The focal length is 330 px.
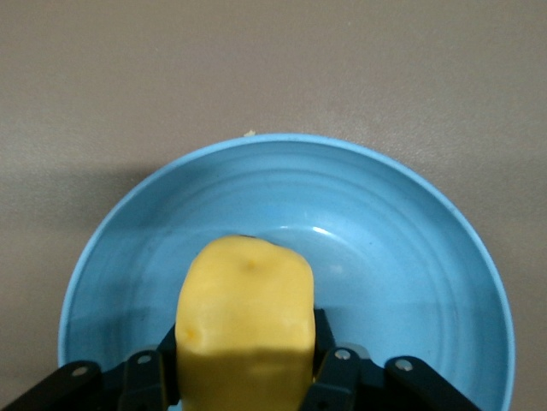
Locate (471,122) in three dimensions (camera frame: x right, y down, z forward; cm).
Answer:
(9.3, -4.0, 15.7)

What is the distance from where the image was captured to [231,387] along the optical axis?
11.4 centimetres

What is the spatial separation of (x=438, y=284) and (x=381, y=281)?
0.081 feet

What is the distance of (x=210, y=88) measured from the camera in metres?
0.16

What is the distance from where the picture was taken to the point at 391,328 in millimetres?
156

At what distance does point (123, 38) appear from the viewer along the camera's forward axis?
0.519ft

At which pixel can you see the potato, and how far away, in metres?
[246,321], 0.119 metres

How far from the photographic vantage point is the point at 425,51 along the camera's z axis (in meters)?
0.15

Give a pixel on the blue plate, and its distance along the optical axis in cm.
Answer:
(411,231), 14.6 cm

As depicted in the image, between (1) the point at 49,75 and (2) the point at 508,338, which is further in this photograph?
(1) the point at 49,75

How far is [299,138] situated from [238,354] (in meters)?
0.09

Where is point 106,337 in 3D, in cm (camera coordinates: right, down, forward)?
(-8.0, 6.2, 15.5)

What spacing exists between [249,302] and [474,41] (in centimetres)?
15.6

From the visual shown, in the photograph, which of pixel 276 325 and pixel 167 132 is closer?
pixel 276 325

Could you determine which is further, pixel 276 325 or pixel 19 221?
pixel 19 221

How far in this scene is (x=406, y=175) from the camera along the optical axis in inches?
5.33

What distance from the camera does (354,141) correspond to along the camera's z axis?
0.521 ft

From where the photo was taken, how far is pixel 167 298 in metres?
0.16

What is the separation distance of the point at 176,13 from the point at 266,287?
0.13 m
